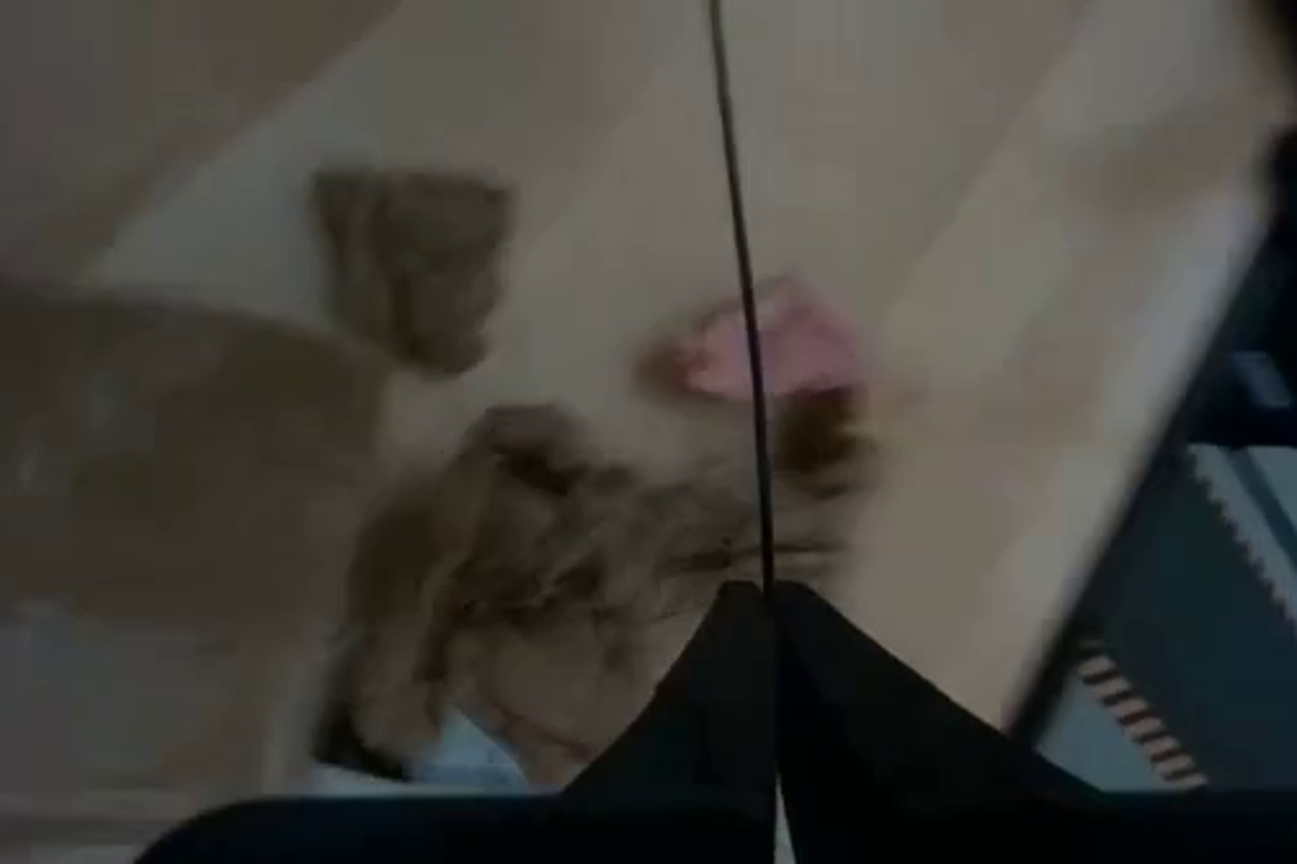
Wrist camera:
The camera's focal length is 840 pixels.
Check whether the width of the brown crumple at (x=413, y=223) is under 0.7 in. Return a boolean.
false
